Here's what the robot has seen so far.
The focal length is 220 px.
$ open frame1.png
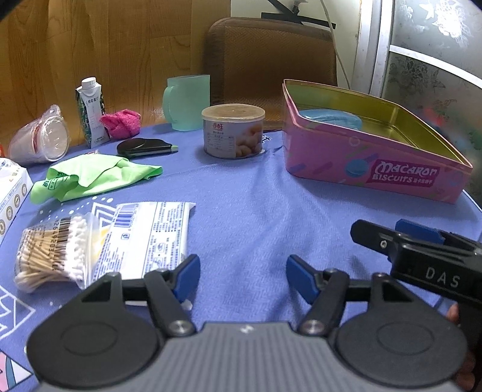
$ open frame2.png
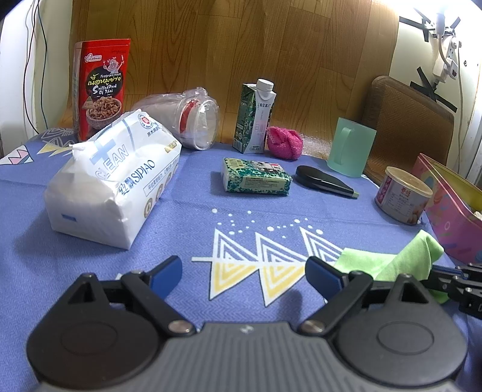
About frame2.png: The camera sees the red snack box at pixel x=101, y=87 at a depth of 10.7 inches.
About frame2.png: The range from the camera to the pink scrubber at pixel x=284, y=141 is 14.8 inches.
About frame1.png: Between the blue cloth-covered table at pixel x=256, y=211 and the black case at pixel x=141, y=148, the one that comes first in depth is the blue cloth-covered table.
